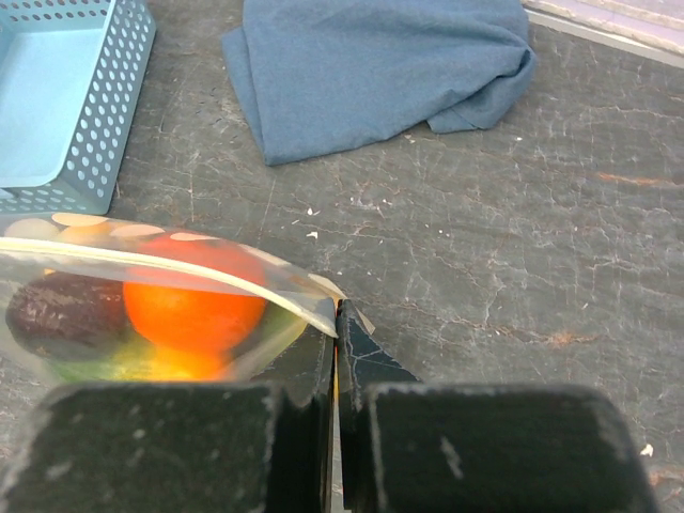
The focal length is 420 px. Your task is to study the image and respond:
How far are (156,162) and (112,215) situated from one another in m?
0.07

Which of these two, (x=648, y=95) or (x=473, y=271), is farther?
(x=648, y=95)

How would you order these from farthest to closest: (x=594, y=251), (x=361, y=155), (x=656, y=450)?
(x=361, y=155) > (x=594, y=251) > (x=656, y=450)

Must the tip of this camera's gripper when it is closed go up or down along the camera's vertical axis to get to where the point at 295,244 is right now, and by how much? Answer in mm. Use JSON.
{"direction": "up", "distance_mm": 30}

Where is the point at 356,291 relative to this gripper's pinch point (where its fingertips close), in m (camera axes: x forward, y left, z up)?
(0.220, -0.015, -0.013)

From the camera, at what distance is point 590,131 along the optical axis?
41.2cm

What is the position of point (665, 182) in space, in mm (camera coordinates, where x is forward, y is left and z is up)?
(386, -303, 71)

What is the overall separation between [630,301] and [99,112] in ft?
1.67

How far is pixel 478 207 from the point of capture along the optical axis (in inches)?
15.37

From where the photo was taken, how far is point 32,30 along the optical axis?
0.52 meters

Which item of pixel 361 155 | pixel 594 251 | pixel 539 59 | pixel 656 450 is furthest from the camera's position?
pixel 539 59

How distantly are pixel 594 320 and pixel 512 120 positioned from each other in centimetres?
21.2

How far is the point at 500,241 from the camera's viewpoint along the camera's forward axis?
1.235ft

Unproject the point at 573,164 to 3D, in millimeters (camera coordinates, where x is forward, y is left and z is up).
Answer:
(400, -224, 91)

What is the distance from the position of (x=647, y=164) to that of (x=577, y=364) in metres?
0.21

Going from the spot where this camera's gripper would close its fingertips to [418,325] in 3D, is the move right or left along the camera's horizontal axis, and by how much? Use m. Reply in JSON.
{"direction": "right", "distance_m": 0.067}

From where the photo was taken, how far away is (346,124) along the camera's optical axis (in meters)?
0.42

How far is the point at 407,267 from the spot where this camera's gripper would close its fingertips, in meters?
0.23

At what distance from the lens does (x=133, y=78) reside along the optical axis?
1.506ft

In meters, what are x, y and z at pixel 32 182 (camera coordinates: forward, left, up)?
(0.340, 0.254, 0.062)

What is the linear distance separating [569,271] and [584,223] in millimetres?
51

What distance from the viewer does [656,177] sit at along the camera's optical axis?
0.39 m

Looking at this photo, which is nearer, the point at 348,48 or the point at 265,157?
the point at 265,157

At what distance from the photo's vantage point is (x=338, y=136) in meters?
0.42

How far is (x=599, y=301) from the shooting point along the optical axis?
0.35 m

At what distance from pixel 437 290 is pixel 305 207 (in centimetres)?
14.7
